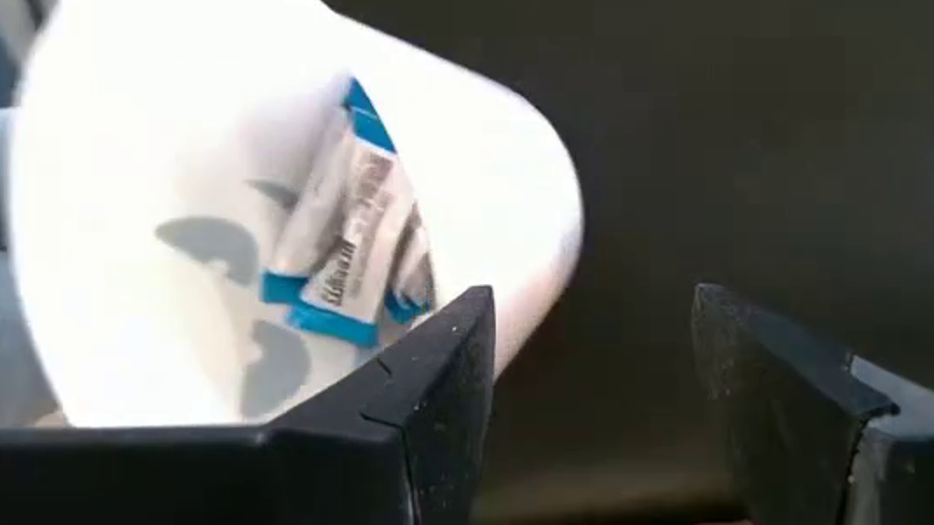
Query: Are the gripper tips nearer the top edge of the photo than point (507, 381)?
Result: yep
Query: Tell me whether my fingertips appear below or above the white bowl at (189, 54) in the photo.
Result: below
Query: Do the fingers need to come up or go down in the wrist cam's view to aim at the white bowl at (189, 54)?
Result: up
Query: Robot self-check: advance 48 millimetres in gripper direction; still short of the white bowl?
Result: yep
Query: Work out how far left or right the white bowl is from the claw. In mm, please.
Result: 112 millimetres left
